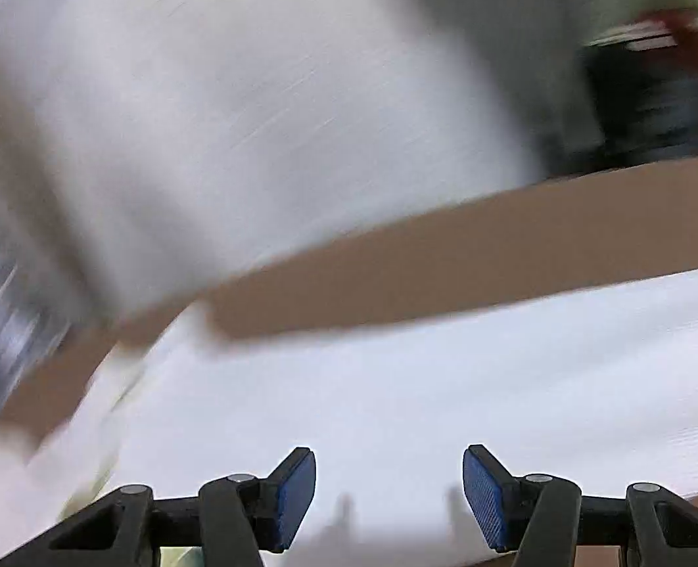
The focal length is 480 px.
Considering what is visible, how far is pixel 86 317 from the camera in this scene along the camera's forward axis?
1246 mm

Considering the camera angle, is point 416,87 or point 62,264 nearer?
point 416,87

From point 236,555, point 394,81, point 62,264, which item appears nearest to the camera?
point 236,555

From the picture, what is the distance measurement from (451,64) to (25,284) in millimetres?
1172

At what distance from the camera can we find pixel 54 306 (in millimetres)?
1190

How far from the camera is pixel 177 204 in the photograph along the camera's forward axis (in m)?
0.74

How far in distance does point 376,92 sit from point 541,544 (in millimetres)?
639

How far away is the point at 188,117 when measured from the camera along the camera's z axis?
0.69m

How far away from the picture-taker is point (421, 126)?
639mm

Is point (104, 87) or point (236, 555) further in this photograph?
point (104, 87)

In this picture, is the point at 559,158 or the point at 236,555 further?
the point at 559,158

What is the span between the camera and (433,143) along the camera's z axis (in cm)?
64.8

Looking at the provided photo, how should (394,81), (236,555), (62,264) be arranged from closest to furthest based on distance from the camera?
1. (236,555)
2. (394,81)
3. (62,264)

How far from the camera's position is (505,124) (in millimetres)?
738

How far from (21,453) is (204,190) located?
459mm

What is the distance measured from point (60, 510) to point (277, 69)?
1.954 feet

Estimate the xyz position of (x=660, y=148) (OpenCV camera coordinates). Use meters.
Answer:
(0.436, -0.210, 0.587)

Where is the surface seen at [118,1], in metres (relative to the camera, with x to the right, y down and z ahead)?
(-0.365, -0.458, 0.628)

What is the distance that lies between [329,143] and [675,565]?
66.9cm

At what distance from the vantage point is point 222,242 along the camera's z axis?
760mm

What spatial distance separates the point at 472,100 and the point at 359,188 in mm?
219

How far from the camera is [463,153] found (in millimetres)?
676

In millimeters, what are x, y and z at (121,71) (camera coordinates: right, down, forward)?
(-360, -345, 674)
